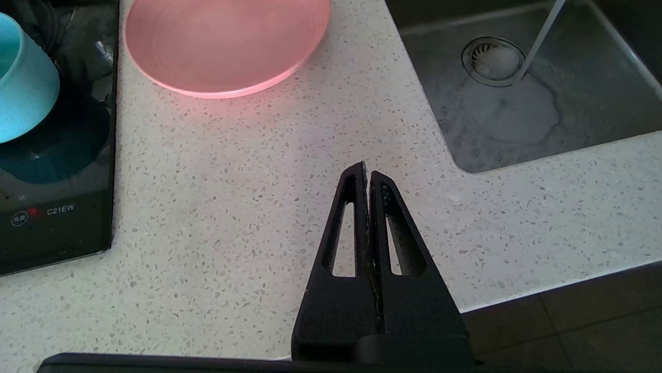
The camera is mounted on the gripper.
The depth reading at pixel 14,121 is 29.3 cm.
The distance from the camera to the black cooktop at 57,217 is 27.6 cm.
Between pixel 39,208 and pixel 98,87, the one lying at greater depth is pixel 98,87.
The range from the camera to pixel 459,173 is 28.1 cm.
